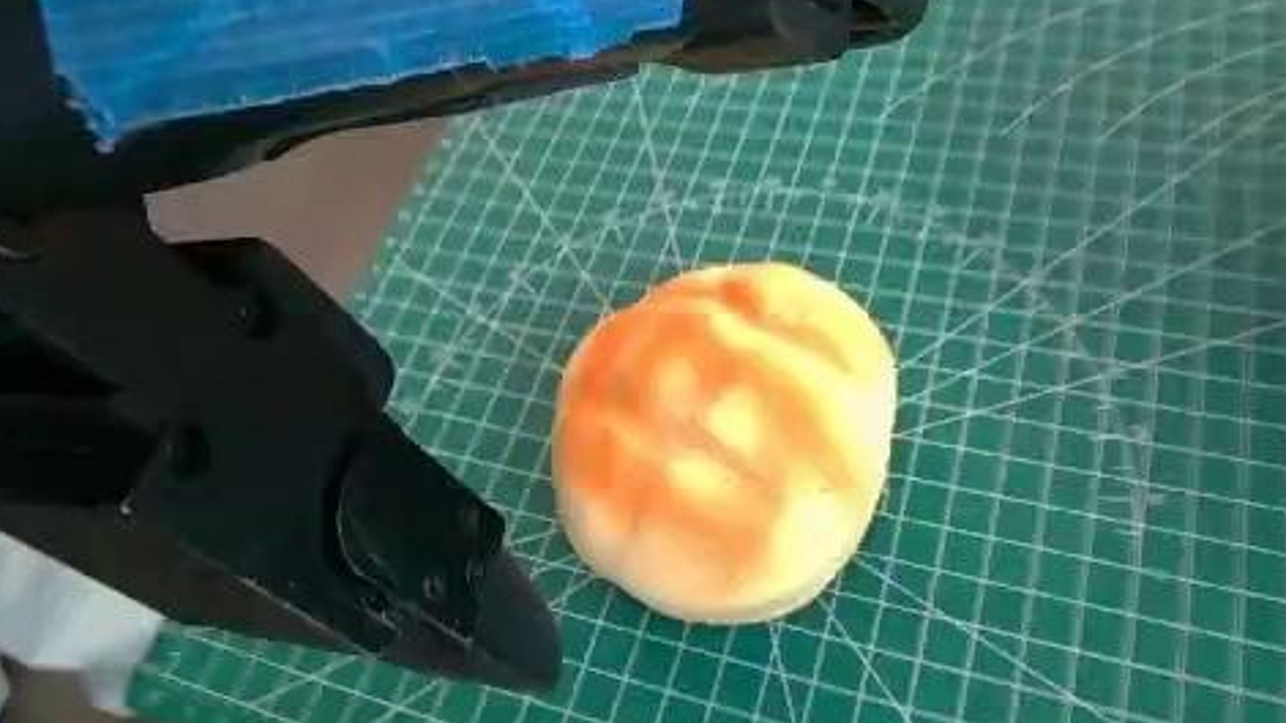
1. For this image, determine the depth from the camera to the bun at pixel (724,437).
roughly 20.7 cm
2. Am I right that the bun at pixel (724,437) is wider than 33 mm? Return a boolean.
true
